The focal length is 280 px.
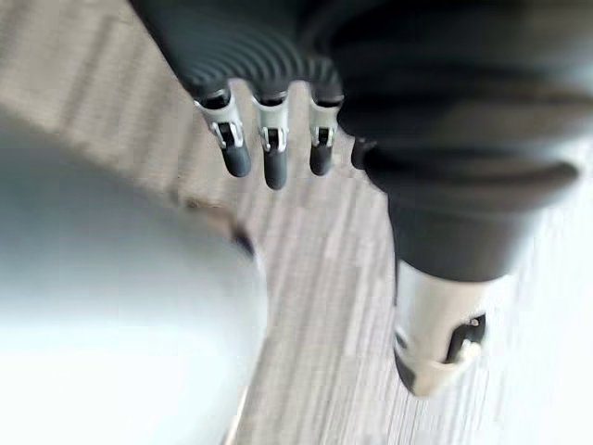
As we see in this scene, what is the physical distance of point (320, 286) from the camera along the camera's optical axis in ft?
2.48

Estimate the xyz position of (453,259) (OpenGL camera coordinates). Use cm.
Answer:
(3.5, -0.7, -6.6)

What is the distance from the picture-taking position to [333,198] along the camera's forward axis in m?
0.77

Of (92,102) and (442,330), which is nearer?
(442,330)

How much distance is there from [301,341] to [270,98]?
26.91 inches

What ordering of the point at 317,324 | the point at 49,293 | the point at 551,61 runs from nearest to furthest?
1. the point at 551,61
2. the point at 49,293
3. the point at 317,324

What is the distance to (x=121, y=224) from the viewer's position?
73 millimetres

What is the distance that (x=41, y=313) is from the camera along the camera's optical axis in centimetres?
6.5

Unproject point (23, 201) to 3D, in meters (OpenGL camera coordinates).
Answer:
(-0.068, 0.007, -0.068)

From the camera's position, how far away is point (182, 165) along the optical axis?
577mm

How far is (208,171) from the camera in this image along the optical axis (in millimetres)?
605

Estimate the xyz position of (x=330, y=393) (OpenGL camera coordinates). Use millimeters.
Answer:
(73, -451, -775)

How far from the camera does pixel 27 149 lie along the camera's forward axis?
0.07m

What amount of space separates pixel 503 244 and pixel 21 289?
0.11 meters

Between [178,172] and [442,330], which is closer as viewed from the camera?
[442,330]

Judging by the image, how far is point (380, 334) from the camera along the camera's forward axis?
859 mm

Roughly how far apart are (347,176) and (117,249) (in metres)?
0.75

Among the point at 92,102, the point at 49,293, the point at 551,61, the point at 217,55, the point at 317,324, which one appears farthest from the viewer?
the point at 317,324

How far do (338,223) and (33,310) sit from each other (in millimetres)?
735

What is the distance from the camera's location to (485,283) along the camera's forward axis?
0.07 meters

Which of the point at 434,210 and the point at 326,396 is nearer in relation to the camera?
the point at 434,210

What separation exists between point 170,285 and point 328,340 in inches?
29.30

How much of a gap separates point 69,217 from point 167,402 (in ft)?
0.20
